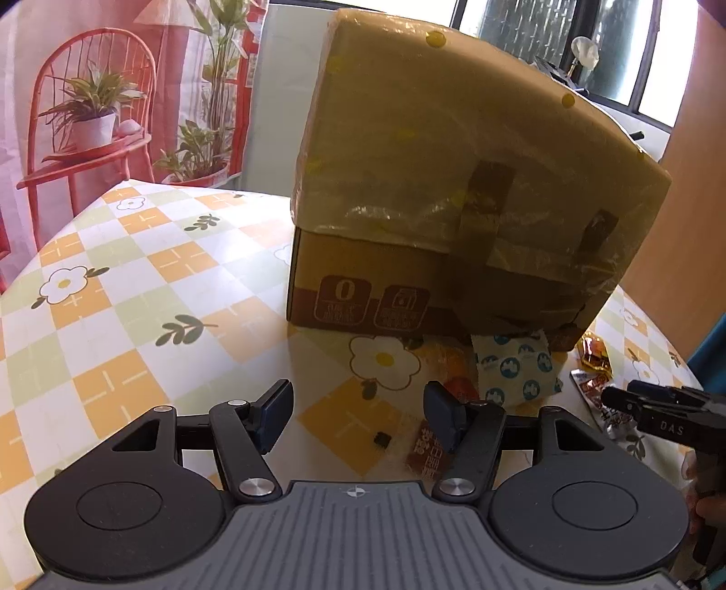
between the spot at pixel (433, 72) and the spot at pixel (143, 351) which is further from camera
the spot at pixel (143, 351)

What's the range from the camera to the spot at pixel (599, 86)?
1109 millimeters

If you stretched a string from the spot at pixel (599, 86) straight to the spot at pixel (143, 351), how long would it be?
2025 millimeters

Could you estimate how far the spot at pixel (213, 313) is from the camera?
242 millimeters

